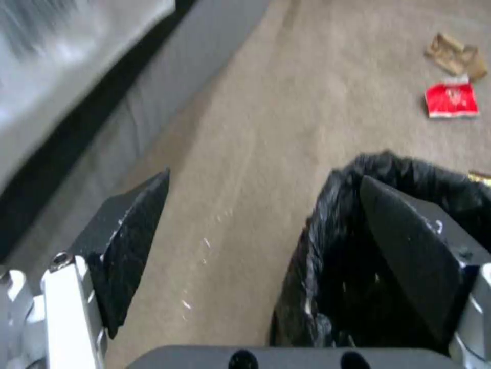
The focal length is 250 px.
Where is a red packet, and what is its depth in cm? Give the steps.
Location: (449, 99)
Edges: (426, 100), (474, 98)
Size in pixels = sqrt((474 - 426)^2 + (100 - 98)^2) = 48 px
Actual size: about 15.0 cm
Depth = focal length * actual size / size in pixels = 250 * 15.0 / 48 = 78.1 cm
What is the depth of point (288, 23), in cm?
93.5
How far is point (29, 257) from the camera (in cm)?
36.7
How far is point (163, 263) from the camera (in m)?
0.466
